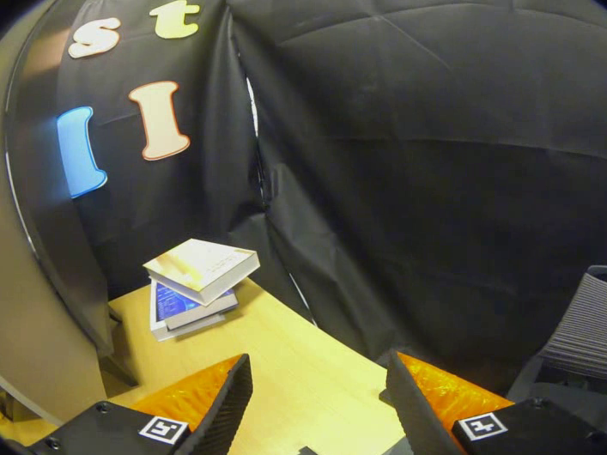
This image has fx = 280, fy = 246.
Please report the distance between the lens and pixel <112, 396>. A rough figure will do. 12 inches
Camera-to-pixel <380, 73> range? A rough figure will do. 20 inches
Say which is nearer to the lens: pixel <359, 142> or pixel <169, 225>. pixel <359, 142>
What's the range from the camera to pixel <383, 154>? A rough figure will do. 23 inches
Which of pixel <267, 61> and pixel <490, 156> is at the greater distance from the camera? pixel <267, 61>
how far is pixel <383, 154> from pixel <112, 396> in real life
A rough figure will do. 31 inches
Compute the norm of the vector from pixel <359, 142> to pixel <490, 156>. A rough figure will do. 12 inches
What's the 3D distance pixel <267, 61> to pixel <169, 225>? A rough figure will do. 26 inches
